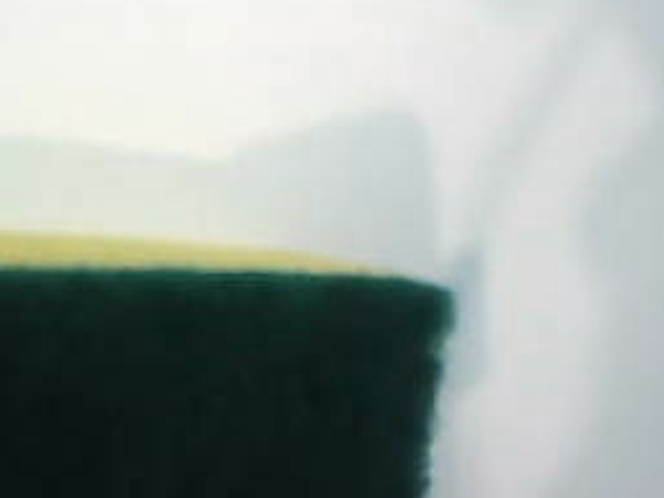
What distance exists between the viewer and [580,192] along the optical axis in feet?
0.547

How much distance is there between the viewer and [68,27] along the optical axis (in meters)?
0.114

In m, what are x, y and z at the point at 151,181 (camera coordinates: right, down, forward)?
(-0.019, -0.007, 0.123)

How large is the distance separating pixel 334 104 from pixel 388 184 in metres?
0.013

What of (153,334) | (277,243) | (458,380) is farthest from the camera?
(458,380)

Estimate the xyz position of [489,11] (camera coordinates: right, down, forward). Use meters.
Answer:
(0.020, -0.031, 0.151)

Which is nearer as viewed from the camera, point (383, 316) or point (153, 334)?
point (153, 334)

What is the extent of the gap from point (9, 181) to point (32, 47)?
0.044 ft

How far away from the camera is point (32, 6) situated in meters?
0.111

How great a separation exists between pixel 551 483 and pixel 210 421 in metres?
0.069

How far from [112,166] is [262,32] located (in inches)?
0.93

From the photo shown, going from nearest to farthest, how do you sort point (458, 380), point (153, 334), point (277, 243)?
point (153, 334) < point (277, 243) < point (458, 380)

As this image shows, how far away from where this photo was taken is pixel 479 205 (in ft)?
0.508

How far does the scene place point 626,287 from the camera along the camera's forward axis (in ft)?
0.579

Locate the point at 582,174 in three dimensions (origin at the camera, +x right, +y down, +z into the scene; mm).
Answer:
(34, -11, 167)

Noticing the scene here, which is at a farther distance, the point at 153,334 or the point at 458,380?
the point at 458,380

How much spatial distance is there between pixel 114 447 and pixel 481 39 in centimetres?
7.2

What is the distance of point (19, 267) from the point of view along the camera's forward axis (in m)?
0.107

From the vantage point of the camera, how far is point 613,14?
166 millimetres

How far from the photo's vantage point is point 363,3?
0.452 ft

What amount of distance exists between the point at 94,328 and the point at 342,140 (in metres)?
0.042

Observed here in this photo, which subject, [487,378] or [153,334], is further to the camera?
[487,378]

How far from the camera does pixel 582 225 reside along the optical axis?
0.168m
